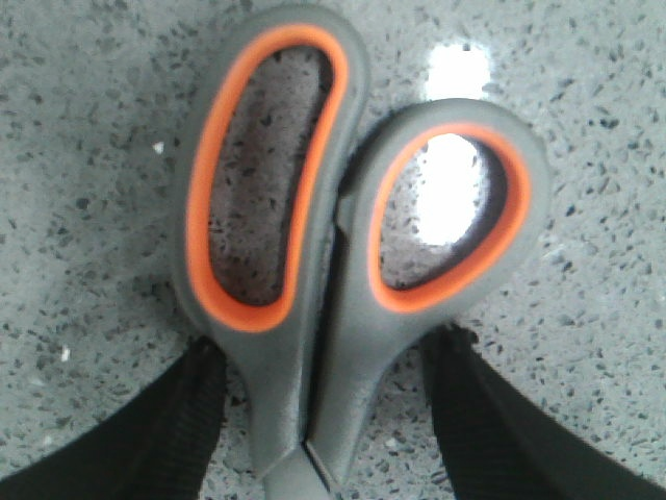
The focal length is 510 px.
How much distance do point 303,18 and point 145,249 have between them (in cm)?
6.3

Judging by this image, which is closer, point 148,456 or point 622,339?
point 148,456

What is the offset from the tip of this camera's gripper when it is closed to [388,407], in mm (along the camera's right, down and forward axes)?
(14, 12, 14)

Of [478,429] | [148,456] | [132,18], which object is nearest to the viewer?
[148,456]

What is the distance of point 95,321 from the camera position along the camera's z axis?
0.125m

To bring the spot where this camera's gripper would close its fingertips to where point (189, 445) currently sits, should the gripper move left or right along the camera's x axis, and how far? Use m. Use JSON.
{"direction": "left", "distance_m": 0.024}

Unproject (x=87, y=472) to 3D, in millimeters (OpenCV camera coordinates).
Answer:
(-31, 31, 65)

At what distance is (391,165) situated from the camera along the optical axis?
107 millimetres

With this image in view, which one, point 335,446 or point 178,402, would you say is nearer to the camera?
point 178,402

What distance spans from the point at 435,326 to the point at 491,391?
30mm

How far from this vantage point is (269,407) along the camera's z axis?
0.119 meters

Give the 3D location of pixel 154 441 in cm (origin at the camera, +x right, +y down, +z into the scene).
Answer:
(-2.5, 3.0, 7.3)

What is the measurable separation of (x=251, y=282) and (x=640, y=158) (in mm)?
94

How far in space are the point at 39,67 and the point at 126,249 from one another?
4.4 centimetres

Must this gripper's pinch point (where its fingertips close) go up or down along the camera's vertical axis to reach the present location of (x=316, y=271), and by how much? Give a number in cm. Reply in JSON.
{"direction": "up", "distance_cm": 2.4}

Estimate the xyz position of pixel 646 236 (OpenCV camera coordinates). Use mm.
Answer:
(73, 2, 121)

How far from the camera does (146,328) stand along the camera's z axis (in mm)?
125

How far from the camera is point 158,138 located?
11.7 cm

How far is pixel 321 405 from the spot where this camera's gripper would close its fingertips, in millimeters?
9

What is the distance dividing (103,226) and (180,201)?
0.95 inches

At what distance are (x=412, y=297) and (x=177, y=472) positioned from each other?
58mm

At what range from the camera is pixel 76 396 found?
129 mm

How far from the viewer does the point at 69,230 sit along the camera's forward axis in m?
0.121

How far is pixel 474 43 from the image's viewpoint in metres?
0.113

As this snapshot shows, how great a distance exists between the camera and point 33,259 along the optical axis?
122mm

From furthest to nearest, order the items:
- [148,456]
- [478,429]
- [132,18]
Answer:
[132,18] > [478,429] > [148,456]

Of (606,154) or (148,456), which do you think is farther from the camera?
(606,154)
